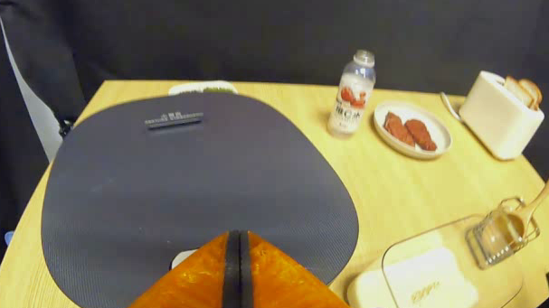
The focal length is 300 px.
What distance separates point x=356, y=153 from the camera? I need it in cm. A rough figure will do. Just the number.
56

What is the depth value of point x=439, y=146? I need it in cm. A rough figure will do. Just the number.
60

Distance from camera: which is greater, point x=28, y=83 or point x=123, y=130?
point x=28, y=83

